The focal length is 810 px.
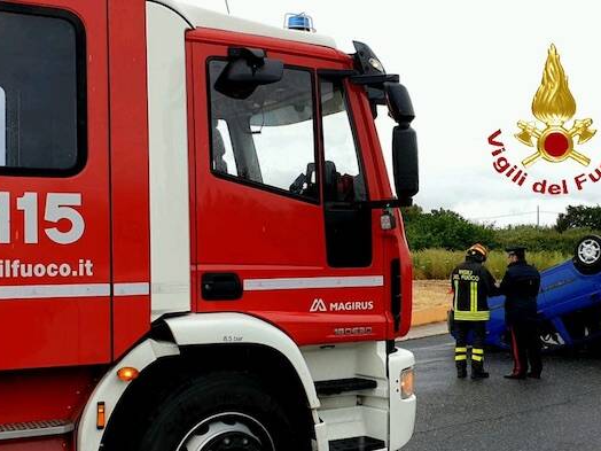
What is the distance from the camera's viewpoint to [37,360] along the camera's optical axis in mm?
3714

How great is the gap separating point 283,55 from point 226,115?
498mm

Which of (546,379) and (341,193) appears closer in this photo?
(341,193)

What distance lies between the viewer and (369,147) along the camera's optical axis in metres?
4.74

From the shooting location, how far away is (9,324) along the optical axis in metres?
3.64

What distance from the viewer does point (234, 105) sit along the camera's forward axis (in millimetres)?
4351

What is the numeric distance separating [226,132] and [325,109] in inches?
24.8

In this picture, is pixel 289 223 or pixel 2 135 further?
pixel 289 223

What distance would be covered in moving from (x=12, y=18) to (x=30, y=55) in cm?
18

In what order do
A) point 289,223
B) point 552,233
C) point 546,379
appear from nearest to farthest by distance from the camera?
point 289,223
point 546,379
point 552,233

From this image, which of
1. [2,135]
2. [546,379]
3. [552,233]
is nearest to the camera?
[2,135]

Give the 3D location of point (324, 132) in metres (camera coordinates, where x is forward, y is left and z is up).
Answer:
(4.59, -0.13, 0.52)

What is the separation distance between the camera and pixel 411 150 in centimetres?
442

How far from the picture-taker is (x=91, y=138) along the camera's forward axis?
3.89m

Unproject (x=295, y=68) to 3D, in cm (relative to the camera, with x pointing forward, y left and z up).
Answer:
(453, 3, 87)

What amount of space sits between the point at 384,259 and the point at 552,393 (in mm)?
4741

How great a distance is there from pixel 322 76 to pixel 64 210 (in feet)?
5.46

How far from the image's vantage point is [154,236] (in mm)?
4022

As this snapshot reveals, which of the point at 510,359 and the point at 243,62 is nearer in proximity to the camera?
the point at 243,62

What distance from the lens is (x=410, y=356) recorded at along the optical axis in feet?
16.1

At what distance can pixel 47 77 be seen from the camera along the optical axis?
3839mm

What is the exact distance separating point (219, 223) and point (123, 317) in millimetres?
697

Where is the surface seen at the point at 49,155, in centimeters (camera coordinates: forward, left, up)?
(379, 116, 32)
